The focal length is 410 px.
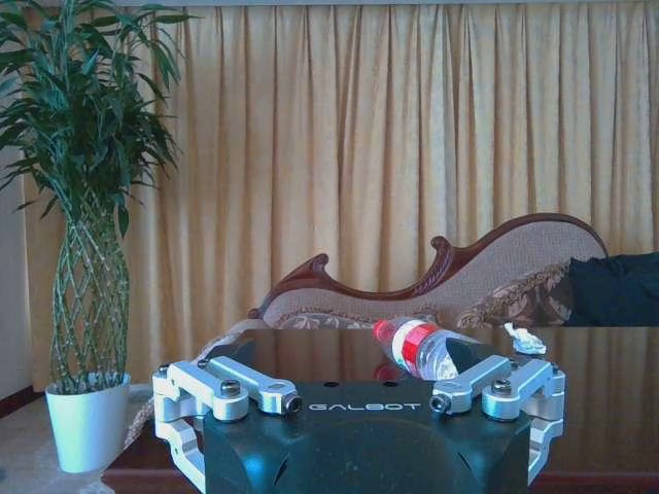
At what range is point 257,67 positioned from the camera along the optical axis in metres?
2.346

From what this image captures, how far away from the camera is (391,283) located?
2.387m

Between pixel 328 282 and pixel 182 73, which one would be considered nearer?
pixel 328 282

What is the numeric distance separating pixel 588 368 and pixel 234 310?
6.895 feet

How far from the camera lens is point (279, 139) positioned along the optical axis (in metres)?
2.367

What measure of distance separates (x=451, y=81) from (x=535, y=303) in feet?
4.704

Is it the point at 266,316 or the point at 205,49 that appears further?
the point at 205,49

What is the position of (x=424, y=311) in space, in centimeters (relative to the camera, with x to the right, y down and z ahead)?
(38.3, 25.0, 171.7)

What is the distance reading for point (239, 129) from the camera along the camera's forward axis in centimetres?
235.3

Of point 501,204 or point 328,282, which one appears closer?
point 328,282

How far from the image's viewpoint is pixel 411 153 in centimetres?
236.4

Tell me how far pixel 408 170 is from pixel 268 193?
83.2 centimetres

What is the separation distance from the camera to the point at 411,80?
7.741 feet

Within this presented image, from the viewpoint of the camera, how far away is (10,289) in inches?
88.18

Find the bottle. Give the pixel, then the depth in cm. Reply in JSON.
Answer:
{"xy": [420, 347], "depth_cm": 45.1}

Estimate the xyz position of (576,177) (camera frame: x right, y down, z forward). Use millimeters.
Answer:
(1433, -446, 2387)

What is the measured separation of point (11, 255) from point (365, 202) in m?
2.036

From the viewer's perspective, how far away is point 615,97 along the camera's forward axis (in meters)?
2.387
